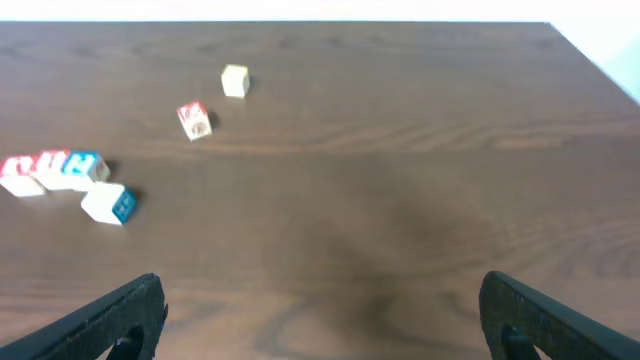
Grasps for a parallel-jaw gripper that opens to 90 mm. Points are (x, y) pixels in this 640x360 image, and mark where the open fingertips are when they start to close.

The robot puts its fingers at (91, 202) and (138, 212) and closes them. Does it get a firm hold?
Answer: Yes

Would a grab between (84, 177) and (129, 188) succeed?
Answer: No

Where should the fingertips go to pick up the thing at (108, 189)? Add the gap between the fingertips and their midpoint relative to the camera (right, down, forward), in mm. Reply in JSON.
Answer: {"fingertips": [[94, 241], [129, 180]], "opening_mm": 75, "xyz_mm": [-213, 31, 337]}

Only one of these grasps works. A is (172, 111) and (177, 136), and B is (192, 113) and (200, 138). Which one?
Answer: B

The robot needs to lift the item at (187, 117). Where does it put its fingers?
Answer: [[176, 132], [215, 119]]

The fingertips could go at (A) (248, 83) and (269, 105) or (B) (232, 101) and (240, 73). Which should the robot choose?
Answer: B

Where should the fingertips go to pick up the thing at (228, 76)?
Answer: [[221, 85], [253, 86]]

